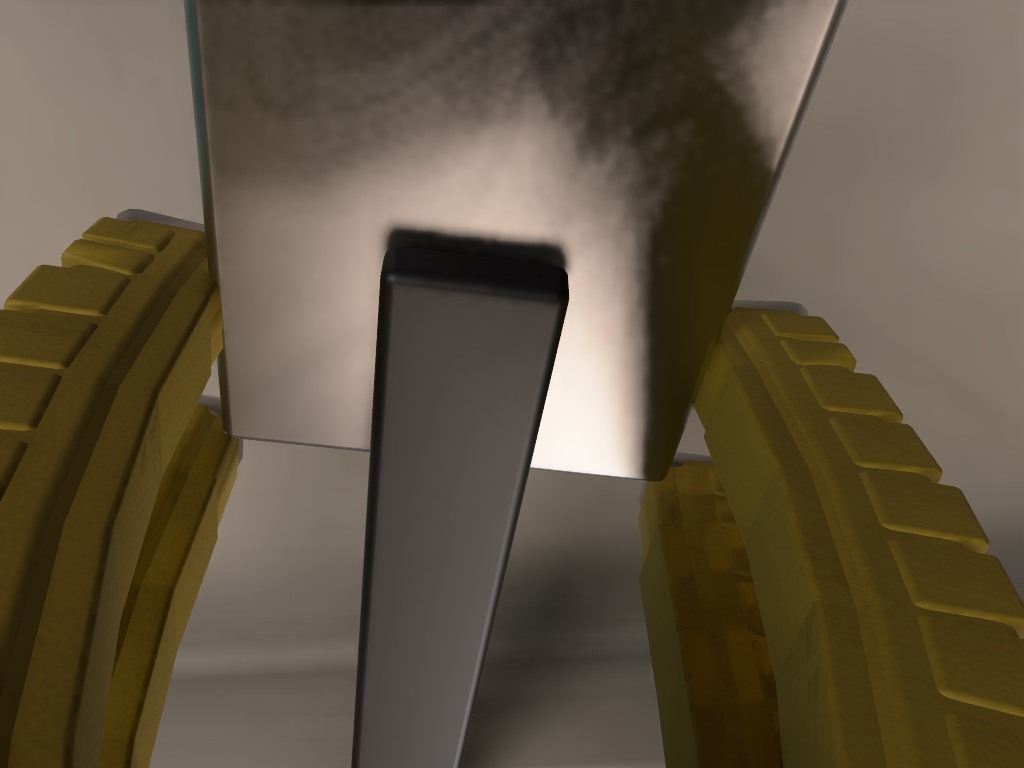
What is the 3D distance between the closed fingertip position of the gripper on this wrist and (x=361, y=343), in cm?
2.3

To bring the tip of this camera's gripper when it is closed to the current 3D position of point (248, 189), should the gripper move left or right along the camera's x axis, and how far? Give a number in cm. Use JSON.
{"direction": "left", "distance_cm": 2.3}

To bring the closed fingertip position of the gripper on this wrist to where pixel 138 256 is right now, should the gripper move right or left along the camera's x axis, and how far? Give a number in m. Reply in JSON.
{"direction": "left", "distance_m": 0.040}

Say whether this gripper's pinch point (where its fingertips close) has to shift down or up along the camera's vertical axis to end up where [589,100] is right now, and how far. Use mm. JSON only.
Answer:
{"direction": "up", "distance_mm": 34}

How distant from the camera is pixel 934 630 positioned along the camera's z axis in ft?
0.285

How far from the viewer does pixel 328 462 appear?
234 mm

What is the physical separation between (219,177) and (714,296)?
0.064m

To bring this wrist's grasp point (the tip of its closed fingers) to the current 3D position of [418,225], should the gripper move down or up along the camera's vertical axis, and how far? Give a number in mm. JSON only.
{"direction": "up", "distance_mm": 22}

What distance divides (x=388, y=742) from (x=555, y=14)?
153 millimetres

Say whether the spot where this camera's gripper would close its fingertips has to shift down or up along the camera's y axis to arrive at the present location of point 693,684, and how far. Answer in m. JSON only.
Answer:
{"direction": "down", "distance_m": 0.036}

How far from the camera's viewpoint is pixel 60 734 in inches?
2.58

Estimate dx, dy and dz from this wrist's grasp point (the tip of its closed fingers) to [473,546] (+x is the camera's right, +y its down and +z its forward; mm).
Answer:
(2, 24, 3)

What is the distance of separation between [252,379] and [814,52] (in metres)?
0.085

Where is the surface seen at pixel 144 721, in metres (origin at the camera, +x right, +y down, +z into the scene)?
(-0.041, 0.038, 0.104)

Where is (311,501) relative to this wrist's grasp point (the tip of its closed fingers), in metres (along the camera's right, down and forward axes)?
(-0.043, 0.028, 0.095)

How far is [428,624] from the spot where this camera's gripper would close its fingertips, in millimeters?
45

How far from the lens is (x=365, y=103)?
0.345 feet

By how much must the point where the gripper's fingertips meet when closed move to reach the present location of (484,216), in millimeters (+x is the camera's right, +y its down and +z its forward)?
(5, -23, -31)

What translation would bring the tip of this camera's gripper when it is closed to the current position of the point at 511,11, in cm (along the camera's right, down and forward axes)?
(0.9, -4.2, -4.8)

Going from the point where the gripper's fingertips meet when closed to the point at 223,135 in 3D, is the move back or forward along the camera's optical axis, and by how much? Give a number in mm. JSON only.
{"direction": "back", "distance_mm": 39}
